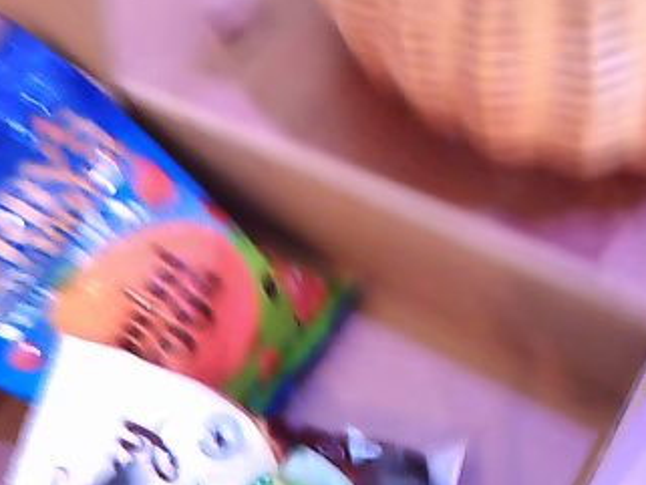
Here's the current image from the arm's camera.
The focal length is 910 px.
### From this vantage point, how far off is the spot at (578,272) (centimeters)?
~22.8 centimeters.

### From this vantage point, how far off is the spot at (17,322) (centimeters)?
~24.7 centimeters.

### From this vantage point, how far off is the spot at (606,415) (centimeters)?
~26.4 centimeters.

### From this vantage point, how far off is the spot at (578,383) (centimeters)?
~26.8 centimeters.

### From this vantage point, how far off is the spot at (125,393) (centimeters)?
~23.2 centimeters.

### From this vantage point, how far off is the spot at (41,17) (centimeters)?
~27.6 centimeters.

